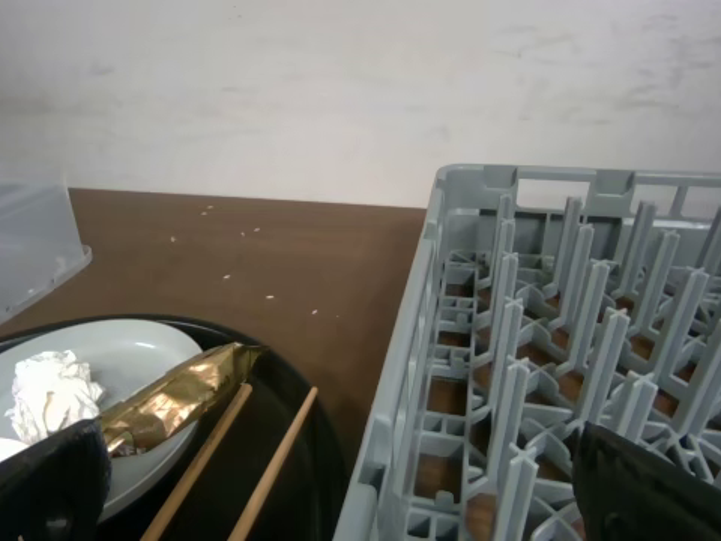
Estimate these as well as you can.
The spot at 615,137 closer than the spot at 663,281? No.
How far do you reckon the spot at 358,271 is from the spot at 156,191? 38.7cm.
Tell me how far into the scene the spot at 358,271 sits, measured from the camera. 49.6cm.
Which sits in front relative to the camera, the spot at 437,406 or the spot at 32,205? The spot at 437,406.
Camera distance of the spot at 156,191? 71.0cm.
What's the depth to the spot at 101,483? 9.1cm.
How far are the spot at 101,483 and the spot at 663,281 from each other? 42.2cm.
